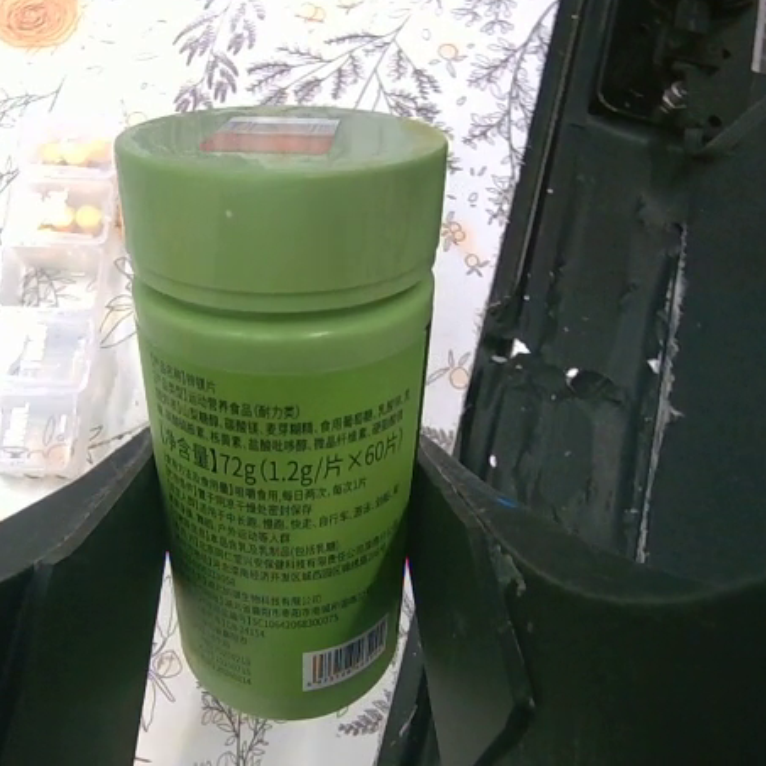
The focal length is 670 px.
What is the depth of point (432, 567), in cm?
11.4
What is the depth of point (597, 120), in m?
0.306
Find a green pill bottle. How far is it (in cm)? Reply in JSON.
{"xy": [283, 224], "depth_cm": 8.1}
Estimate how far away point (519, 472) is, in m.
0.257
